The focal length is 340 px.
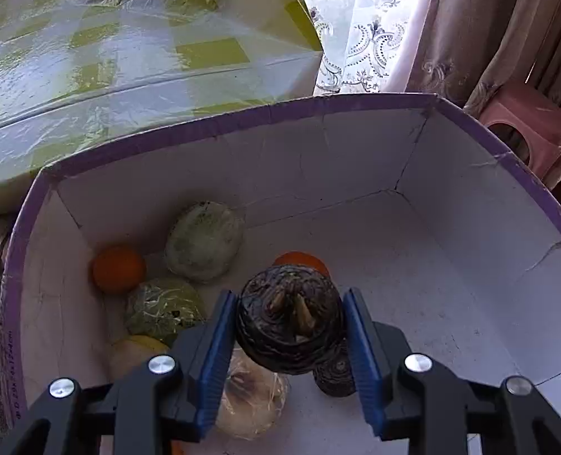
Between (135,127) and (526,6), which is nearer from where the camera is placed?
(135,127)

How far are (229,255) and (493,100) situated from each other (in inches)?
39.05

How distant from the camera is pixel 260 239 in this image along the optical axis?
0.29m

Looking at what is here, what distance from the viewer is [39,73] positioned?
0.24 m

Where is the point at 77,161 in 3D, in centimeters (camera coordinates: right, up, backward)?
(-12.2, 3.8, -17.8)

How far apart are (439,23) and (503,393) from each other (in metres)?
1.05

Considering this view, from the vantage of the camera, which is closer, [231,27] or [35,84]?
[35,84]

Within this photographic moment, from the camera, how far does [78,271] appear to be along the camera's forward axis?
0.696 feet

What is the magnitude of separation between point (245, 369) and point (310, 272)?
0.351 ft

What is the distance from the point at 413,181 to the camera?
1.015 feet

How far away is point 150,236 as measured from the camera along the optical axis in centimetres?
25.4

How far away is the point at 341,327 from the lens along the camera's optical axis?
0.11 meters

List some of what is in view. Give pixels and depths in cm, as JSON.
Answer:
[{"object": "small dark fruit", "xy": [335, 373], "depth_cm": 20.4}, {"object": "green netted fruit", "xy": [165, 306], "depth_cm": 21.0}, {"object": "checked plastic cover", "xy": [70, 44], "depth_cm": 28.1}, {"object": "orange", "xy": [118, 268], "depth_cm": 23.0}, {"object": "pale wrapped fruit", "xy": [204, 242], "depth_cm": 24.2}]

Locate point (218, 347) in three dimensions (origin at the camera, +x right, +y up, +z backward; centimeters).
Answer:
(-1.8, -3.4, -9.2)

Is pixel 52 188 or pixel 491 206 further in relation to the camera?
pixel 491 206

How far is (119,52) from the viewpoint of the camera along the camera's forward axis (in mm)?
265

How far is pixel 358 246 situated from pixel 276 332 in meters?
0.20

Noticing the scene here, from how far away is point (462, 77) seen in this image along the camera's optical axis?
872 millimetres
